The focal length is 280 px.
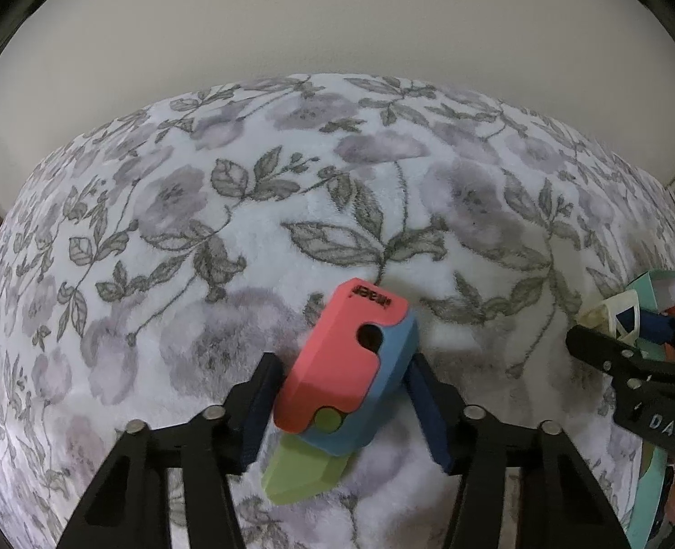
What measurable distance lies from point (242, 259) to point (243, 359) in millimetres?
55

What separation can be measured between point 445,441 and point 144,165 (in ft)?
0.945

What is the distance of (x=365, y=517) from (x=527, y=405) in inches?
3.89

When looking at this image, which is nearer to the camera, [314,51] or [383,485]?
[383,485]

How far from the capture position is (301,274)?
14.3cm

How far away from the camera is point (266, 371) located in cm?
10.1

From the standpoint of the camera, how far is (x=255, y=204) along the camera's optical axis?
6.48 inches

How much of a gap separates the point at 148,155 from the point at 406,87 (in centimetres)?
26.7

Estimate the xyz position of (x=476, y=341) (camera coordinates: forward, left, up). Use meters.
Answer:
(0.126, -0.070, -0.033)

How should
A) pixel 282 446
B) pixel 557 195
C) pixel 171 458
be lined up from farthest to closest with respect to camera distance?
pixel 557 195
pixel 282 446
pixel 171 458

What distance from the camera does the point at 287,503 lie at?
9.0cm

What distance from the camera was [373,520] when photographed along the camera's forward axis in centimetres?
8.8

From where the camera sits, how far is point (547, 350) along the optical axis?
12.1 centimetres

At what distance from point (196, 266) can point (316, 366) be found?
0.094 m

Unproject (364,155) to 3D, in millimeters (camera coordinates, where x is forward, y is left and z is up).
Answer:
(184, -19, 85)

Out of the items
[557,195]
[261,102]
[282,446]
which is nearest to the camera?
[282,446]

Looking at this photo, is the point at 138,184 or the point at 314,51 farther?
the point at 314,51

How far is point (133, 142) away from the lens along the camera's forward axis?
0.719 feet

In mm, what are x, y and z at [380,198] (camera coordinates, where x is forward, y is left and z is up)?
(164, -26, 46)

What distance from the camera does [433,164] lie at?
17.5 cm

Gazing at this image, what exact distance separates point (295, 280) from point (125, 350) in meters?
0.111

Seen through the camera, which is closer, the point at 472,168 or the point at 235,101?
the point at 472,168

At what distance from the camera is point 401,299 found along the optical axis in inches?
4.53
